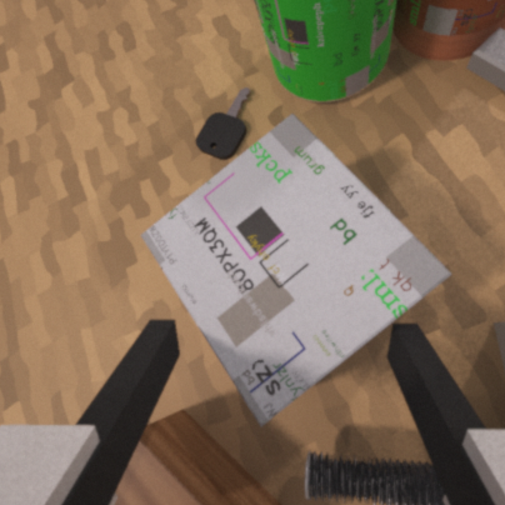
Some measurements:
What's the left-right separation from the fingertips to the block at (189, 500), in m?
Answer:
0.033 m left
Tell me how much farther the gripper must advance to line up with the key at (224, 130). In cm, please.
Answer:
10.8 cm
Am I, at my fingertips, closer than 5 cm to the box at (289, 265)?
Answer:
yes
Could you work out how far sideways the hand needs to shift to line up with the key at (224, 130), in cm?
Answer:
3.5 cm left
